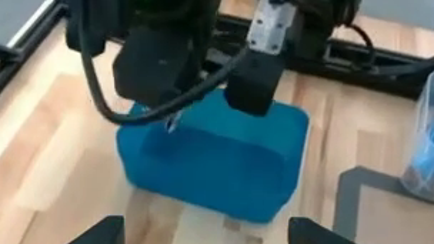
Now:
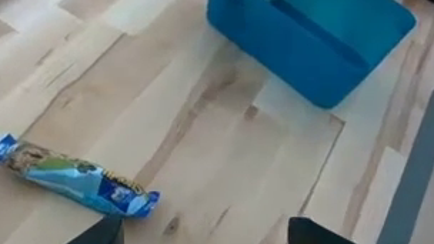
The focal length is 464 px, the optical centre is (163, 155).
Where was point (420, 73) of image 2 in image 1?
[324, 160]
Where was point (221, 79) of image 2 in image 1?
[137, 231]
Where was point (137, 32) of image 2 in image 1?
[50, 204]
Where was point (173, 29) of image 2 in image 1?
[83, 191]
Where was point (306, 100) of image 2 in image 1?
[221, 227]
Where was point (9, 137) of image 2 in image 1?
out of view
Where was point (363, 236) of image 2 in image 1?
out of view
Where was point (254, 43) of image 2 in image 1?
[160, 186]
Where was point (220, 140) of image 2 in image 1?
out of view
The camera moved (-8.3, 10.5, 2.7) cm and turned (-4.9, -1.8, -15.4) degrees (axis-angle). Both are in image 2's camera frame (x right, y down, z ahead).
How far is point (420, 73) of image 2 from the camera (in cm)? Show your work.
Same point in image 1: (324, 160)
Lens distortion: small
Without the rotation = (324, 160) rotated by (4.9, 1.8, 15.4) degrees = (338, 166)
Parallax in y = 166 − 73 = 93 px
Pixels from centre = 166 − 155 = 11 px
Depth = (focal length × move down − pixels from centre × move ahead) / parallax = (464 × 10.5 − 11 × 2.7) / 93 = (4872 − 29.7) / 93 = 4842.3 / 93 = 52.1 cm
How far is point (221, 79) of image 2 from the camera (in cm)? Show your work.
Same point in image 1: (137, 231)
Lens distortion: small
Without the rotation = (137, 231) rotated by (4.9, 1.8, 15.4) degrees = (138, 184)
Parallax in y = 184 − 79 = 105 px
Pixels from centre = 184 − 155 = 29 px
Depth = (focal length × move down − pixels from centre × move ahead) / parallax = (464 × 10.5 − 29 × 2.7) / 105 = (4872 − 78.3) / 105 = 4793.7 / 105 = 45.7 cm
